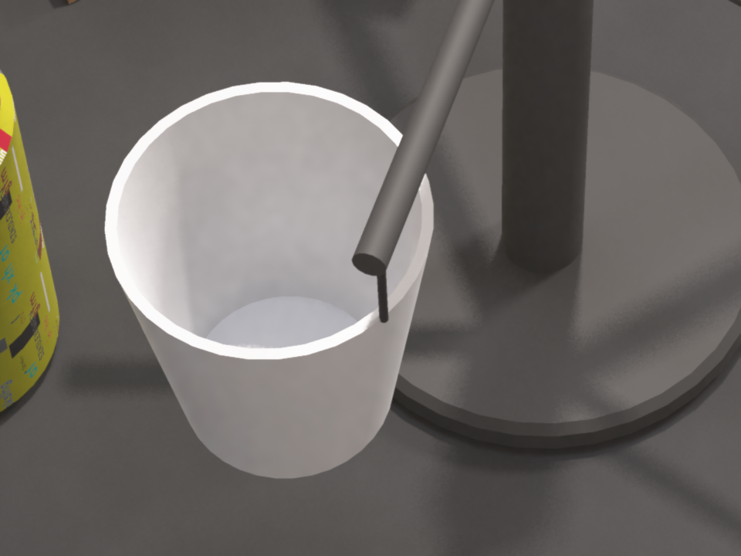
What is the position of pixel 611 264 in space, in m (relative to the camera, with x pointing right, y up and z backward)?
(0.077, 0.004, -1.036)

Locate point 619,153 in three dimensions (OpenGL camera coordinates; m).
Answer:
(0.081, 0.041, -1.058)

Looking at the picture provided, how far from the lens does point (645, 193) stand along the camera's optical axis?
105.0 cm

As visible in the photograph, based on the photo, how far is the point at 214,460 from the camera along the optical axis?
1019mm

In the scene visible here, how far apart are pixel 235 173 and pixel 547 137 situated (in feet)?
0.436

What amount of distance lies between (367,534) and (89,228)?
0.146 metres

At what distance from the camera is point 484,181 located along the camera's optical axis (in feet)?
3.459

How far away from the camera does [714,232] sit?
1041 millimetres

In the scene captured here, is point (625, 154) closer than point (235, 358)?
No

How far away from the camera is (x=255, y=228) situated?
2.921 feet

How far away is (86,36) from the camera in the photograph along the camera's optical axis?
110.7 cm

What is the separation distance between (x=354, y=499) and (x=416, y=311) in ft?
0.211

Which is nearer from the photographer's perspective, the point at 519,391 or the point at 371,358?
the point at 371,358

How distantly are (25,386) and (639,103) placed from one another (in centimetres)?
22.3

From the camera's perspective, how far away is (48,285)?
39.96 inches

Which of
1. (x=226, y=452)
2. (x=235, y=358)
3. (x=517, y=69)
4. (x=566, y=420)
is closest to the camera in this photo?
(x=235, y=358)

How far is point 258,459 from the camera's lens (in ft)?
2.873
